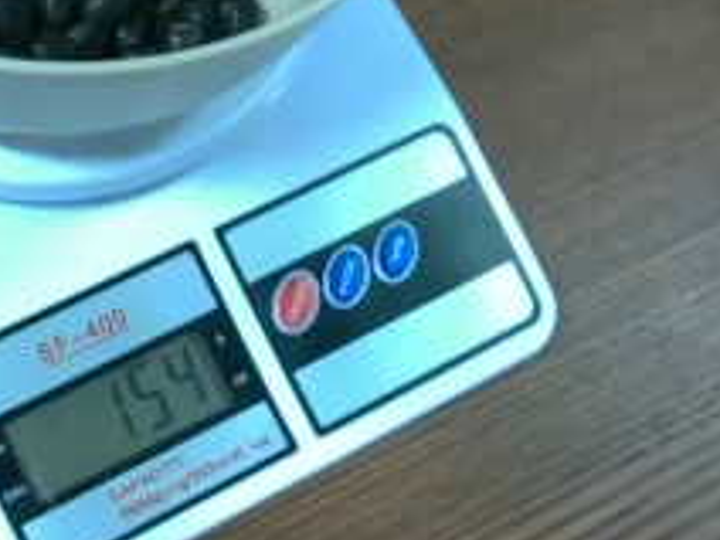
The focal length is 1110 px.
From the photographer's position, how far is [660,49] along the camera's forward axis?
0.345 meters

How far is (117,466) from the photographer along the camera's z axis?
0.242m

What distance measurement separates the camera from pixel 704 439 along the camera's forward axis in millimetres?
311

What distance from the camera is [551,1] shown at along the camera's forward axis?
1.114ft

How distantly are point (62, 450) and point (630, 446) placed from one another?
0.491ft

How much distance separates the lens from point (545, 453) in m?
0.296

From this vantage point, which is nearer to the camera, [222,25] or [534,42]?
[222,25]

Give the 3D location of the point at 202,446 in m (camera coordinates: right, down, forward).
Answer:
(-0.037, 0.041, 0.251)

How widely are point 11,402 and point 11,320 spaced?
19 millimetres

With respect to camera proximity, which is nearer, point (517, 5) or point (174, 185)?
point (174, 185)

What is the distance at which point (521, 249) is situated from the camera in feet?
0.950

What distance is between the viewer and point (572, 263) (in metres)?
0.315

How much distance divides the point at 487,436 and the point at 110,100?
144 millimetres

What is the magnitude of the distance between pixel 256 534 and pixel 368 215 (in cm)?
8.2

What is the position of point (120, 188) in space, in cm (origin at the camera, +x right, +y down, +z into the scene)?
(-5.5, -1.9, 25.2)

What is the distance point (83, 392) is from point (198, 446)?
30 millimetres

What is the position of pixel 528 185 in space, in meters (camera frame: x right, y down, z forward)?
(0.043, -0.022, 0.319)

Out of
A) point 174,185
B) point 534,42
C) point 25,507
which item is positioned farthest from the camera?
point 534,42

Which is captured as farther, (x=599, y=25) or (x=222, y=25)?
(x=599, y=25)

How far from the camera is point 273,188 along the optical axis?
0.270 metres

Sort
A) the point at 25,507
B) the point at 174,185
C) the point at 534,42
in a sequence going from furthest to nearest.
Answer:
the point at 534,42
the point at 174,185
the point at 25,507

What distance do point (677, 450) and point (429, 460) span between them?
0.223 feet

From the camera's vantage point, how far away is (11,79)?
177 mm
